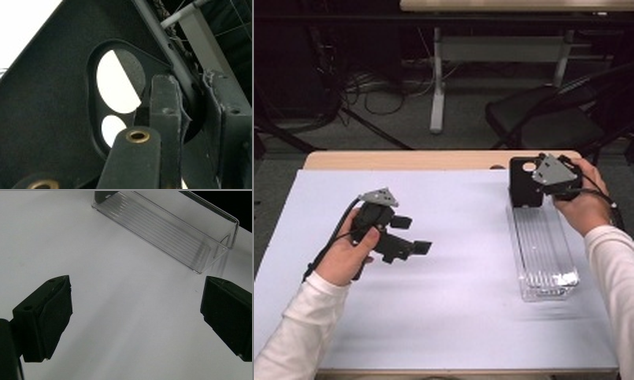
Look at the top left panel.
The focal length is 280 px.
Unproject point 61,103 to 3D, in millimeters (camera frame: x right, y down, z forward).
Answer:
(-29, 4, 136)

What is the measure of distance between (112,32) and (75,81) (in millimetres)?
33

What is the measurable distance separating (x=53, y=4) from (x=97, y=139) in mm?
262

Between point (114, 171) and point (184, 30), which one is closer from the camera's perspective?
point (114, 171)

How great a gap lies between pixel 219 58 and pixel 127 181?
1.567 meters

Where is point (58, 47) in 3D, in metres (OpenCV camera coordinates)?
(-0.027, -0.020, 0.120)

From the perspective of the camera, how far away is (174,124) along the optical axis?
7.6 centimetres

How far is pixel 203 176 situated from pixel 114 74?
1.860ft

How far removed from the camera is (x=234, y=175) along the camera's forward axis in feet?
0.254

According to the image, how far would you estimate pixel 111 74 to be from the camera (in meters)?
0.371

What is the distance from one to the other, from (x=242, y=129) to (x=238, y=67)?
1.805 meters

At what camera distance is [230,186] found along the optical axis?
0.260 feet

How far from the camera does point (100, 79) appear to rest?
348mm

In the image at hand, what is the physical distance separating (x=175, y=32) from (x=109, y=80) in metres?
1.579

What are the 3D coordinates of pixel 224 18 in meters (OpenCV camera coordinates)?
(0.595, -0.459, 1.599)

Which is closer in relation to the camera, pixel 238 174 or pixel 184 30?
pixel 238 174

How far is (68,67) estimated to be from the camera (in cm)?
12.1

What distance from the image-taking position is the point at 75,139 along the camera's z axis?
0.139m

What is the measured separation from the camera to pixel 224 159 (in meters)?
0.077

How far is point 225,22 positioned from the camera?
160.4cm
